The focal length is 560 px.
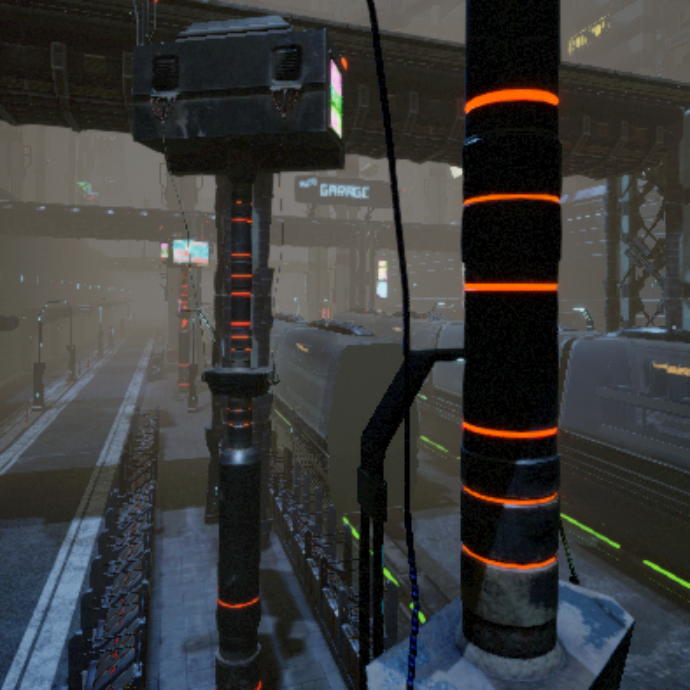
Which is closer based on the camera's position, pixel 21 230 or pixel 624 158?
pixel 624 158

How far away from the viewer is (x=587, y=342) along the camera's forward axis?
53.7ft

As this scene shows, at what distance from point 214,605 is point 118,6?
12364mm

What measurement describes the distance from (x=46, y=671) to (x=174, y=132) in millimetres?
8728

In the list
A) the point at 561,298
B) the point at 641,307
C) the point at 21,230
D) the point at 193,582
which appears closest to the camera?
the point at 193,582

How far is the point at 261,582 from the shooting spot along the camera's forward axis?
40.7 ft

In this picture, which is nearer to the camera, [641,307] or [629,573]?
[629,573]

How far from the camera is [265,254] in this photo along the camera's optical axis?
523 inches

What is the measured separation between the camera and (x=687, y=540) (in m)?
12.7

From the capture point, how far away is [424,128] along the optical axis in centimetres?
1406

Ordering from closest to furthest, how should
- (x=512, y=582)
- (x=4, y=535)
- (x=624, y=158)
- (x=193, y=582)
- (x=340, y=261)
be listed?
(x=512, y=582) < (x=193, y=582) < (x=4, y=535) < (x=624, y=158) < (x=340, y=261)

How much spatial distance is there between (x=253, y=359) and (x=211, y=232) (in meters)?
30.2

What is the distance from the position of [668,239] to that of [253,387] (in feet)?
50.5

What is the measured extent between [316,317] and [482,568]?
64082 millimetres

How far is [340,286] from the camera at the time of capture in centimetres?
5481

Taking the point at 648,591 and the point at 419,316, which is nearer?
the point at 648,591

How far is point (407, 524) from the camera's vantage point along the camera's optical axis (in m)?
1.34

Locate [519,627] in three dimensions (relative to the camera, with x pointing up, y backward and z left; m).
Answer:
(-0.74, -1.55, -0.47)

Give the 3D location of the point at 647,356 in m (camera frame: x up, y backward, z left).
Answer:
(-0.31, -18.24, -9.98)

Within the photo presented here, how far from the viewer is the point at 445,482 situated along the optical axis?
22.0 meters

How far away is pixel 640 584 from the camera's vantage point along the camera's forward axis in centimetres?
1438

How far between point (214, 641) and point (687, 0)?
56707mm

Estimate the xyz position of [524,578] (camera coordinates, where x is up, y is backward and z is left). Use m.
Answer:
(-0.61, -1.53, -0.48)
